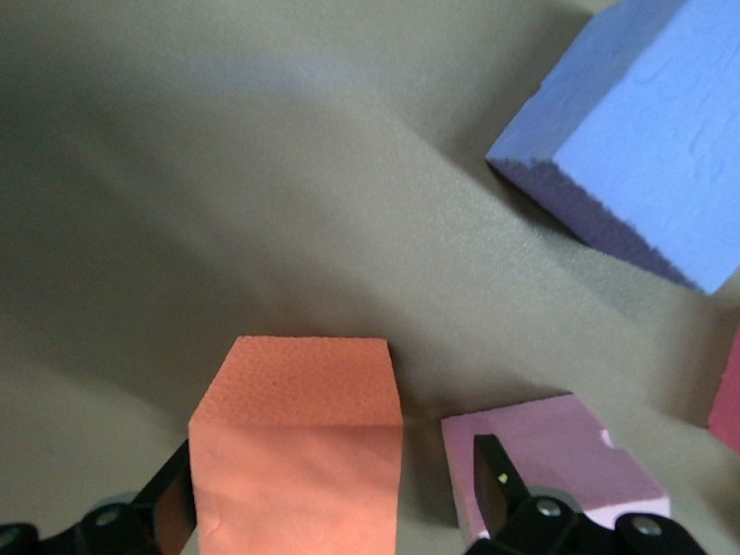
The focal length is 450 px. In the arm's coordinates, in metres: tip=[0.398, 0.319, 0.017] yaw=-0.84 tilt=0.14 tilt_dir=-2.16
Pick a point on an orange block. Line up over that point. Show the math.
Orange block: pixel (296, 445)
Spot straight below the gripper: (343, 442)
Error right in the image ≈ -0.011 m
Error up in the image ≈ 0.025 m
Image right, in the arm's axes = (cos(yaw), sin(yaw)) = (cos(-0.84), sin(-0.84)) = (0.667, -0.745)
Image up, in the arm's axes = (-sin(yaw), cos(yaw)) = (0.745, 0.667)
Move = error right × image right + error up × image up = -0.011 × (0.667, -0.745) + 0.025 × (0.745, 0.667) = (0.011, 0.025) m
New position = tip + move = (0.398, 0.319) + (0.011, 0.025) = (0.409, 0.344) m
Length of the move = √(0.011² + 0.025²) = 0.027 m
Lined up before the move (within 0.02 m)? 0.027 ≥ 0.02, so no
